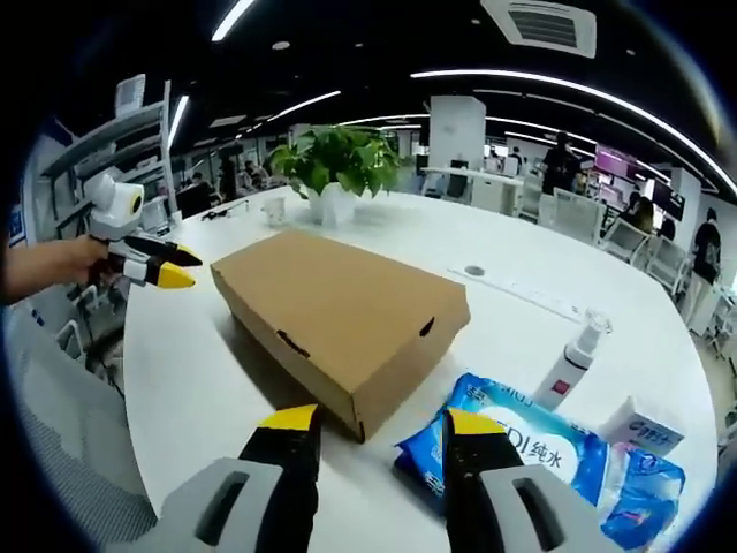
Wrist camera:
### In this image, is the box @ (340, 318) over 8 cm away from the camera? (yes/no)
yes

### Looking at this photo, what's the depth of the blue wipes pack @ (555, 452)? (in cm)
approximately 12.6 cm

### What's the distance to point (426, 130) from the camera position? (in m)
approximately 4.893 m

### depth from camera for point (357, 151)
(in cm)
approximately 53.6 cm

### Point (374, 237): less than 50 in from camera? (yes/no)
yes

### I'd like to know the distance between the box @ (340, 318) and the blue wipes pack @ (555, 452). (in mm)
approximately 208 mm

